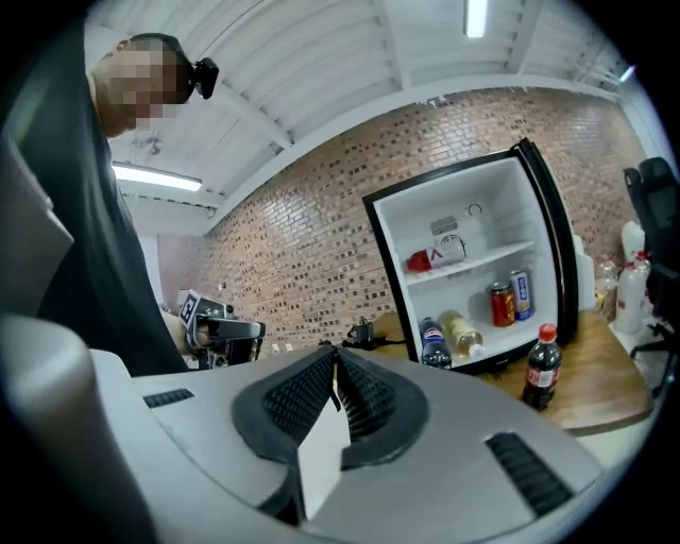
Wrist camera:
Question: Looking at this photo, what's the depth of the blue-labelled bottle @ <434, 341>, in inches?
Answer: I'd say 14.4 inches.

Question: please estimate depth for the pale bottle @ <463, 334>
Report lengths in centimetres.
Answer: It's roughly 33.4 centimetres from the lens.

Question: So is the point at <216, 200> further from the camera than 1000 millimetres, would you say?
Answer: Yes.

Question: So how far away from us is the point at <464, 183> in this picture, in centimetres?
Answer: Roughly 33.5 centimetres.

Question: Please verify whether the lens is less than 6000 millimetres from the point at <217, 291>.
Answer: Yes.

